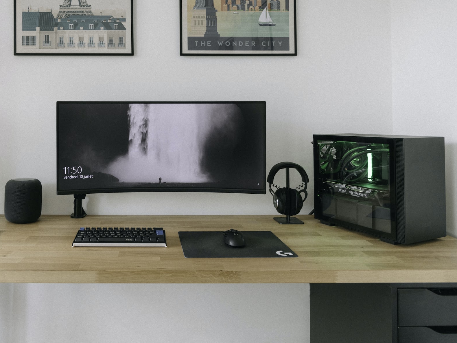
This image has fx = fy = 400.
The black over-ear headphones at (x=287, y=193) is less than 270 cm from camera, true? Yes
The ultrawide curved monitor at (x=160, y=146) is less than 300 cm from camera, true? Yes
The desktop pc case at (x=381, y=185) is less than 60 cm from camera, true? No
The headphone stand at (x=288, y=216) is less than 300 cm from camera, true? Yes
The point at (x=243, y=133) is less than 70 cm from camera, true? No
